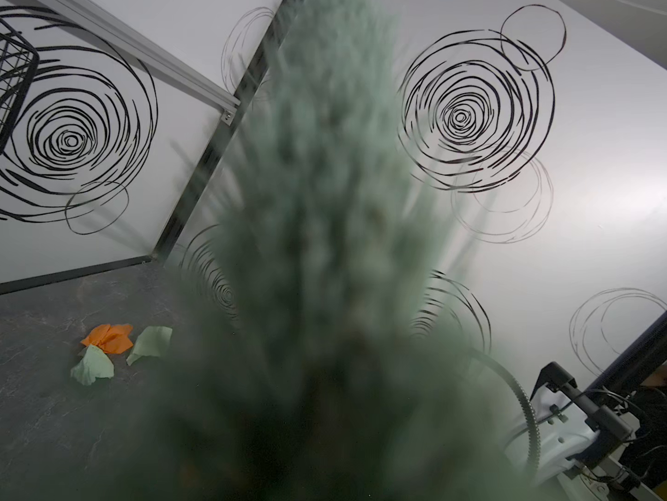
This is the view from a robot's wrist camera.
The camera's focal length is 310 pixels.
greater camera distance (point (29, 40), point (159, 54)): Point (159, 54)
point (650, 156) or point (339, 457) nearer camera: Point (339, 457)
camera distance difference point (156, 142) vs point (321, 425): 50.8 centimetres
